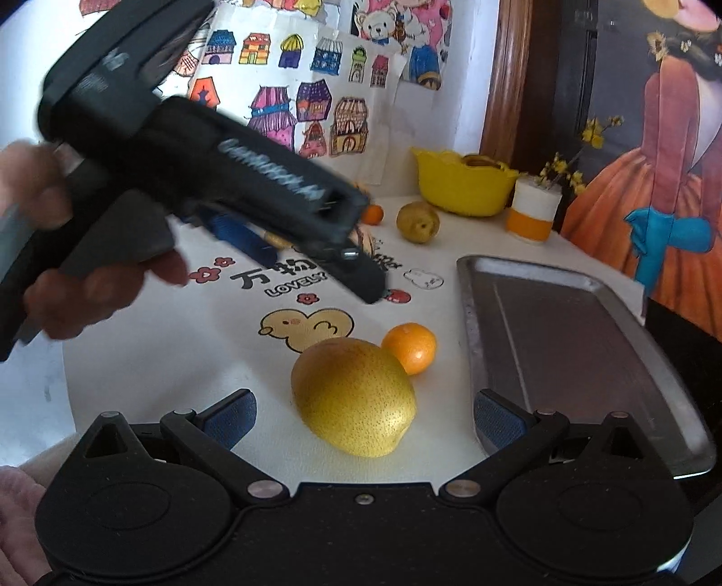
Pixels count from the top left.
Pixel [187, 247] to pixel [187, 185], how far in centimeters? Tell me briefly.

I get 26.8 centimeters.

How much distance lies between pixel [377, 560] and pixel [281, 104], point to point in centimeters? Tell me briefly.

About 48.6 centimeters apart.

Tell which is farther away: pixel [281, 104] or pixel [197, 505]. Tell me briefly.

I'd go with pixel [281, 104].

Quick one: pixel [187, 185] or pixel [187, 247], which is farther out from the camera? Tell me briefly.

Pixel [187, 247] is further away.

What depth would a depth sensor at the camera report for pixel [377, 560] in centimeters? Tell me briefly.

Maybe 4.0 centimeters.

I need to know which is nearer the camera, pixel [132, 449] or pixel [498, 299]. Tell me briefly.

The nearer one is pixel [132, 449].

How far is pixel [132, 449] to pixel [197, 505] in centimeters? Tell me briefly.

2.7 centimeters or so.

